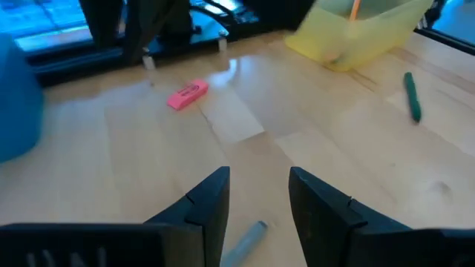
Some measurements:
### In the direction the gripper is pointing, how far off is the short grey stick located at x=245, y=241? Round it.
3 centimeters

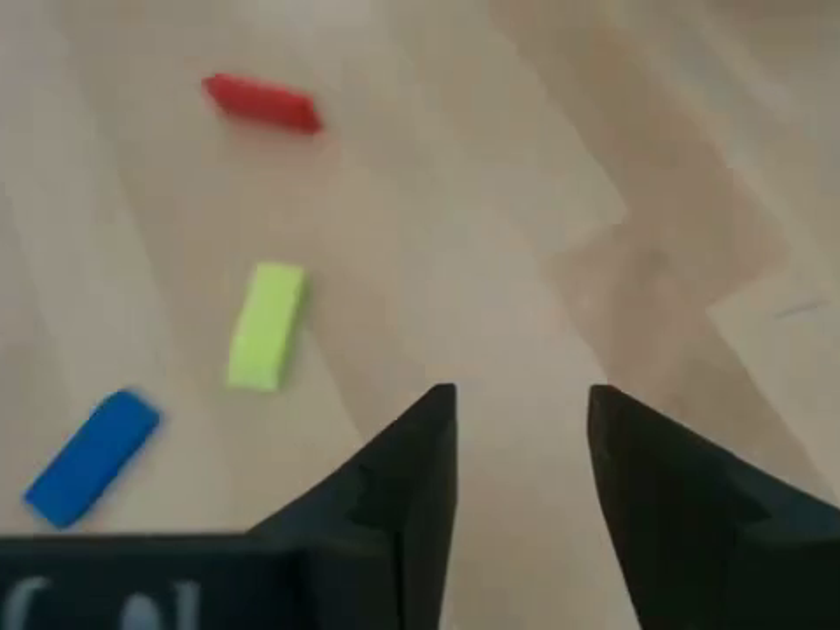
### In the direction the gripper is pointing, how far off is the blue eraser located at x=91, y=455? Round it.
8 centimeters

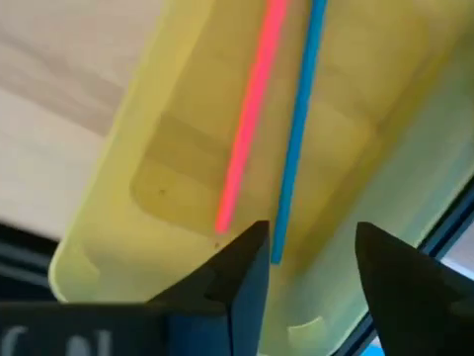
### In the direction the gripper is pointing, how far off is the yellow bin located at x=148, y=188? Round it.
7 centimeters

